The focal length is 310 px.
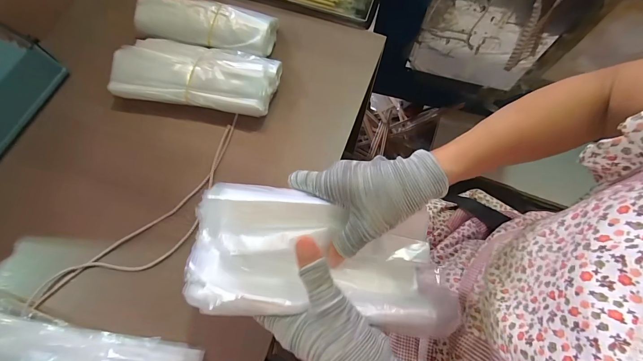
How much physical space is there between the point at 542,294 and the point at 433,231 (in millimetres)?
243

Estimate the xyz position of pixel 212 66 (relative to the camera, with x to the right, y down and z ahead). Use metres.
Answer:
(-0.148, -0.154, 0.416)

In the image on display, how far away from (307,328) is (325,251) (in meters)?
0.073

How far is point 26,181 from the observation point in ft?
1.304

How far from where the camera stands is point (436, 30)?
0.648 m

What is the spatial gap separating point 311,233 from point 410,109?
2.681 feet

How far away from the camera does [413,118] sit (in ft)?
3.241

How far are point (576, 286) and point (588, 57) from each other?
2.173 feet

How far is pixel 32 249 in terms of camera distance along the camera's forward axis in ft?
1.191

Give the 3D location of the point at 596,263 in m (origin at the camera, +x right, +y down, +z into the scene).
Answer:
(0.155, 0.047, 0.173)

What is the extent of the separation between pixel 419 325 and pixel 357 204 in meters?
0.121

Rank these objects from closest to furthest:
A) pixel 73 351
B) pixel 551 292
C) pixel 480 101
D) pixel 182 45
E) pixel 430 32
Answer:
pixel 551 292, pixel 73 351, pixel 182 45, pixel 430 32, pixel 480 101

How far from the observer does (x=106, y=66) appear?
45.3 cm

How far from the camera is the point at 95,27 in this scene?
1.530 ft

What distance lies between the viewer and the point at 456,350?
0.295 meters

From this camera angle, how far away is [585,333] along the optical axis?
0.522ft

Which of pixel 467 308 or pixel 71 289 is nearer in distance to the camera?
pixel 467 308

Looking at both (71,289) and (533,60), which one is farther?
(533,60)

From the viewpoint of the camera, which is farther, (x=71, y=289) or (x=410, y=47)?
(x=410, y=47)

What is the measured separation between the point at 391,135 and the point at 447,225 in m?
0.544

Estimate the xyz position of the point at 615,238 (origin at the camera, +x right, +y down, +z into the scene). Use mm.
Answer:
(167, 33, 173)

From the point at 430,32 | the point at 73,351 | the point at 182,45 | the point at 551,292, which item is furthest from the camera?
the point at 430,32

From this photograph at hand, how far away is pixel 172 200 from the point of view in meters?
0.391
